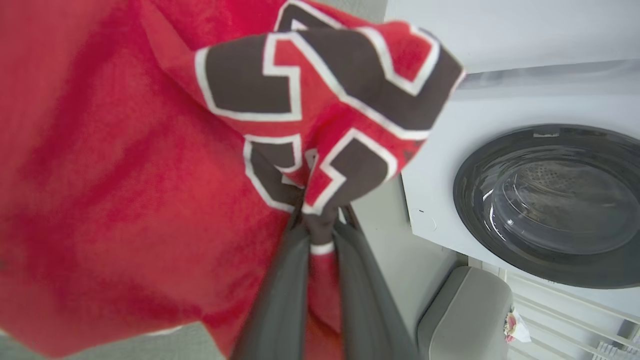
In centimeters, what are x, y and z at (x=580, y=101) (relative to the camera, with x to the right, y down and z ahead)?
(44.0, -12.8, 38.8)

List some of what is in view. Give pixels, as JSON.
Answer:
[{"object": "dark round door", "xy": [550, 200]}, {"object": "garment", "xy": [125, 175]}]

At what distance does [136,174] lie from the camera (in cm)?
10.1

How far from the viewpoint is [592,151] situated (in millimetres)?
397

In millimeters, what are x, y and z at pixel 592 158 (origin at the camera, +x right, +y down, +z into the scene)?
(474, -34, 400)

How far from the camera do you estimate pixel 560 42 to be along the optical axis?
1.338ft

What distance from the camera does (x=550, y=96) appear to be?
16.18 inches

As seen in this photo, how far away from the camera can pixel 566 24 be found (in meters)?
0.389

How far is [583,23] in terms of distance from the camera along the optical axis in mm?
382

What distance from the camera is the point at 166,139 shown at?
0.103 metres

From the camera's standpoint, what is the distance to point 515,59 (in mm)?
452
